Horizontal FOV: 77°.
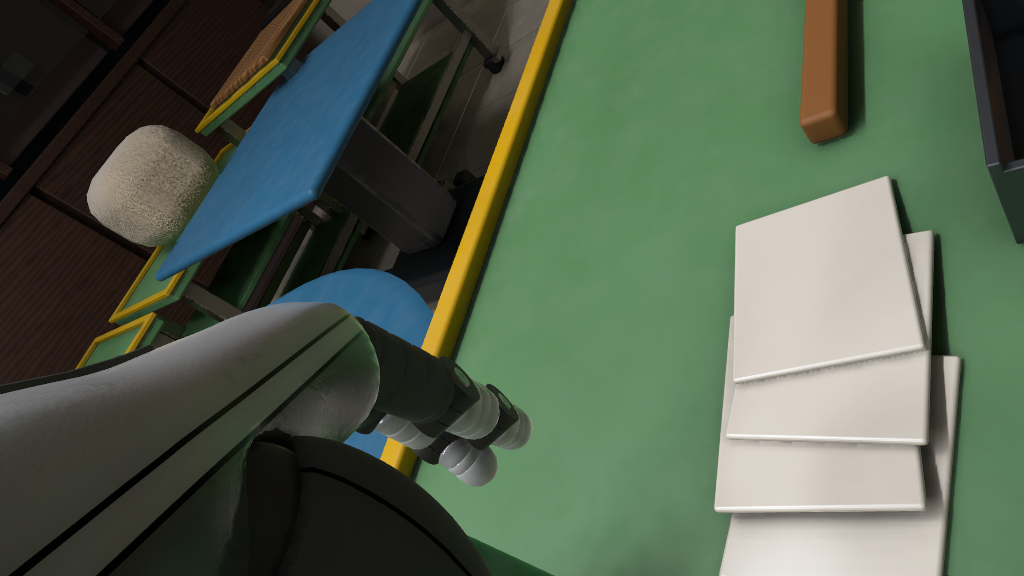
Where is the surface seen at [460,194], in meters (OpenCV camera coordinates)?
(-0.182, -0.330, 2.289)

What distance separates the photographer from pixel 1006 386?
262 mm

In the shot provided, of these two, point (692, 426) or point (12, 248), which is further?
point (12, 248)

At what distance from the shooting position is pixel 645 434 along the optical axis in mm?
368

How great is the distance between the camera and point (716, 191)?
1.433 feet

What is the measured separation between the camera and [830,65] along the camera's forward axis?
0.40m

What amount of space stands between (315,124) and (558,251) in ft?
4.33

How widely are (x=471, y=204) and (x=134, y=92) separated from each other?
7.699 feet

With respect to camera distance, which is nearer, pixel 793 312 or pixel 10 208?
pixel 793 312

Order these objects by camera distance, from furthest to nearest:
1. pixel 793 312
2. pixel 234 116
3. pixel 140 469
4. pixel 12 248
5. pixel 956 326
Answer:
pixel 234 116, pixel 12 248, pixel 793 312, pixel 956 326, pixel 140 469

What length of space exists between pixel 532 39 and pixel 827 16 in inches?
113.43

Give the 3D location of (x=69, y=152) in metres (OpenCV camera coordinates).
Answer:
(-2.148, -0.658, 3.150)

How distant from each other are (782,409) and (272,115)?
7.095 feet

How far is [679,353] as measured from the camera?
38.3 centimetres

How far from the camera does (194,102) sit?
12.080 feet

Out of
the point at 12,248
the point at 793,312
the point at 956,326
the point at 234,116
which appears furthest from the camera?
the point at 234,116

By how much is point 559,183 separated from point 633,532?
1.065 ft

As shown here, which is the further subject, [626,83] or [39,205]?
[39,205]

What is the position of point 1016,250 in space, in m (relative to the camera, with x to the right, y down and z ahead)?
(0.224, -0.017, 0.288)

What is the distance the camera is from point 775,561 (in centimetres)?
28.1

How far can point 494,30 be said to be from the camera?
3.55 metres

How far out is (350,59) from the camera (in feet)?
5.93

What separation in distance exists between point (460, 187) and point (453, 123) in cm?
100.4
